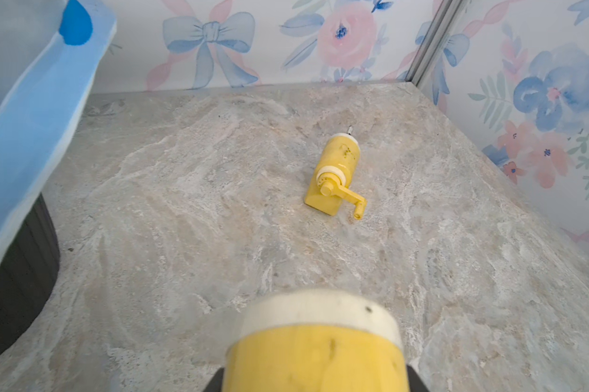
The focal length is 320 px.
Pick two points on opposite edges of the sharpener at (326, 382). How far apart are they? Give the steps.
Actual size ≈ 4.3 cm
Endpoints: (222, 382), (408, 382)
Apparent size = 408 - 222 = 186 px
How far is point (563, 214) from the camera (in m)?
0.60
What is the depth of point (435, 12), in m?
0.70
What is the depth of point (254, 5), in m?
0.50
